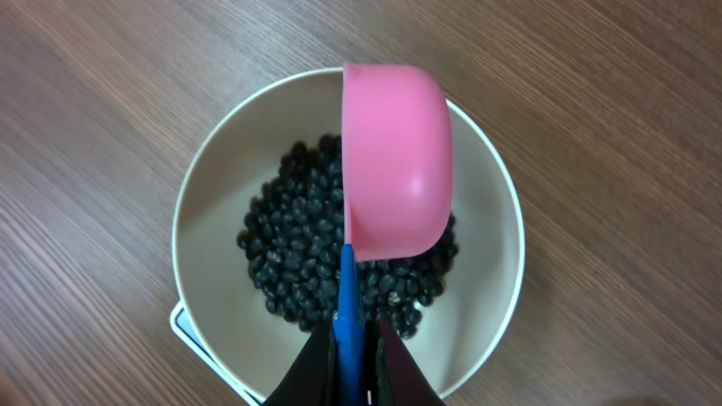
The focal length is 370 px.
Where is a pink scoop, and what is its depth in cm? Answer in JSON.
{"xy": [397, 147], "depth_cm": 10.5}
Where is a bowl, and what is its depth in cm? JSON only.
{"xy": [289, 113], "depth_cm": 20.0}
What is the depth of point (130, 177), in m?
0.300
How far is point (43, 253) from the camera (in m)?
0.308
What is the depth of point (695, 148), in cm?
24.7
